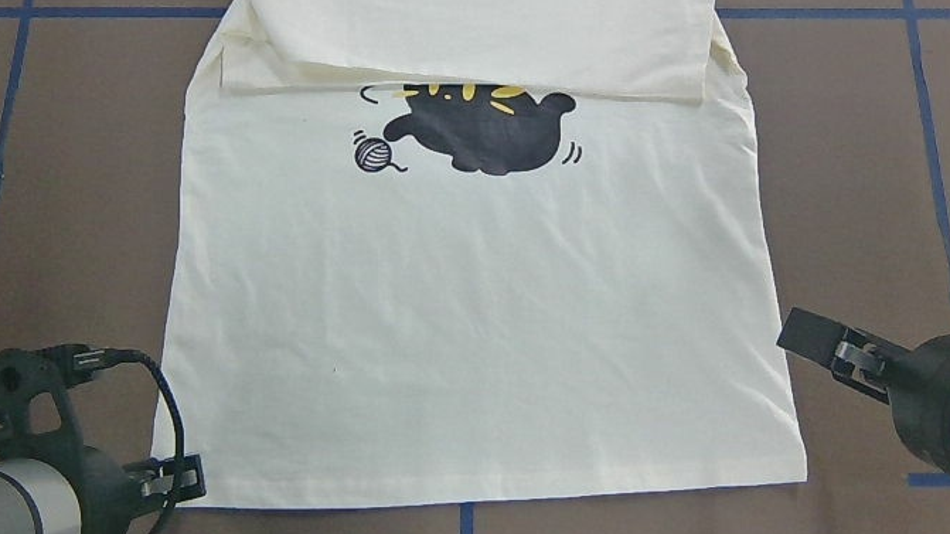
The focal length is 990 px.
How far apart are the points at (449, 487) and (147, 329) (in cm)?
27.2
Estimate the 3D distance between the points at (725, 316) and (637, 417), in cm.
10.8
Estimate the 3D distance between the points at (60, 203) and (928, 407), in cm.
67.2
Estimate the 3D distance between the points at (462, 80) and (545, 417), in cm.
29.2
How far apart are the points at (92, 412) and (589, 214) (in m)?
0.423
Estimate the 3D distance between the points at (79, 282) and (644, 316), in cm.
46.0
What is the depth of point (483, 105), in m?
0.863
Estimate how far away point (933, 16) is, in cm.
89.8
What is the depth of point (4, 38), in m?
0.889
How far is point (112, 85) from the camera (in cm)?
86.6
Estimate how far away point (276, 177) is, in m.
0.841
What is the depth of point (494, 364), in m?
0.786
